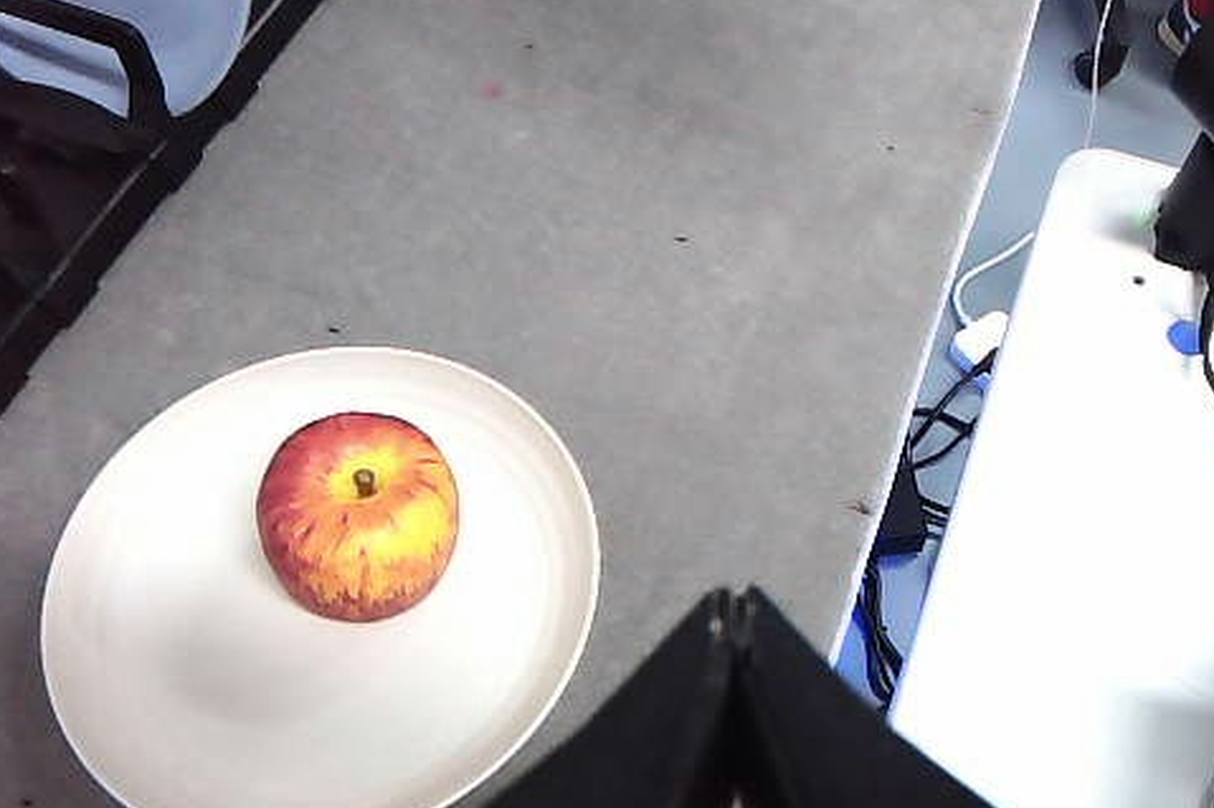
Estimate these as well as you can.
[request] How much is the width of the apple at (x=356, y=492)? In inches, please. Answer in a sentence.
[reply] The apple at (x=356, y=492) has a width of 2.8 in.
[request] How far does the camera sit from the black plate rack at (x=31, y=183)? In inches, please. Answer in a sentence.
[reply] The black plate rack at (x=31, y=183) is at a depth of 20.0 in.
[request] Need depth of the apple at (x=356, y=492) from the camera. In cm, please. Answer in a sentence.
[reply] The apple at (x=356, y=492) lies at roughly 42.7 cm from the camera.
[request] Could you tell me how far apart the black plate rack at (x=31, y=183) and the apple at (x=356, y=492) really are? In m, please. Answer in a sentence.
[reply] The real-world distance between the black plate rack at (x=31, y=183) and the apple at (x=356, y=492) is approximately 0.228 m.
